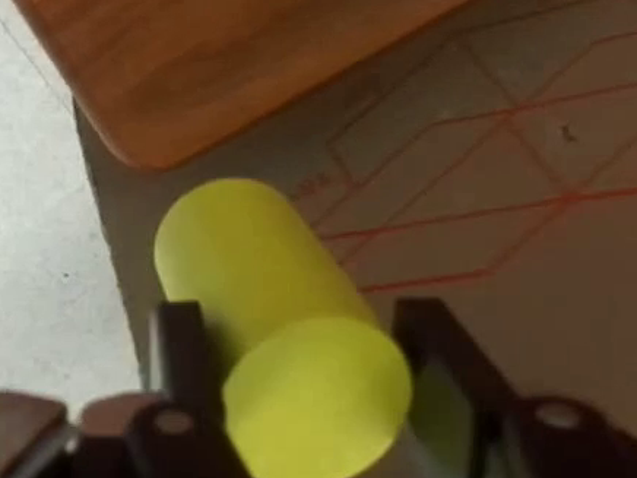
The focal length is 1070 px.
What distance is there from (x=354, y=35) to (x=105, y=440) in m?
0.216

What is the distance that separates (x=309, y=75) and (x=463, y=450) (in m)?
0.191

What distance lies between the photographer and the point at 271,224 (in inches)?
7.51

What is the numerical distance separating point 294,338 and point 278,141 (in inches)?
7.51

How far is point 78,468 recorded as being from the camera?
12.3 cm

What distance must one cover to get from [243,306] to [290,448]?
23 millimetres

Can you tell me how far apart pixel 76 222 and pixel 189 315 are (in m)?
1.130

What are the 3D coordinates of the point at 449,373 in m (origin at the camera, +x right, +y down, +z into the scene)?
(0.018, 0.019, 0.158)

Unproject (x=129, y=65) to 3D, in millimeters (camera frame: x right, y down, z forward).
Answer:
(-55, -51, 311)

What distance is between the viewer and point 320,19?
317mm

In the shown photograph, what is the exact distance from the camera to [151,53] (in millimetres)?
311

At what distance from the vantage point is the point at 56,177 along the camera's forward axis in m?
1.215

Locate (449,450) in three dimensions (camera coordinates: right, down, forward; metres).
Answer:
(0.018, 0.031, 0.159)

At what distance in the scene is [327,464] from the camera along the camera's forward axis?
16.9 centimetres

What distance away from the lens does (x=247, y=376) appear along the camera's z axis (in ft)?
0.521

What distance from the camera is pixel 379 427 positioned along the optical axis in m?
0.169

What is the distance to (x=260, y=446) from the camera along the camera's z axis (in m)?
0.163
